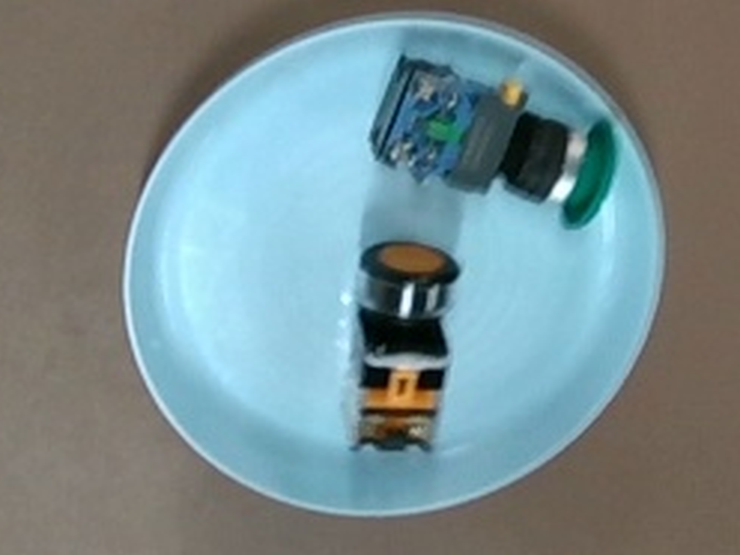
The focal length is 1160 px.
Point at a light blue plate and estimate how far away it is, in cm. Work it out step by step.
Position in the image: (267, 198)
Edge pixels: (126, 265), (660, 265)
Size in the image = 660 − 126 = 534 px
Real size ≈ 18.4 cm
Depth = focal length × real size / size in the image = 1160 × 18.4 / 534 = 40.0 cm
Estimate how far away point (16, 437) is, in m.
0.398
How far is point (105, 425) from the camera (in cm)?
40.5
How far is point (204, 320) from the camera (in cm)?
40.0
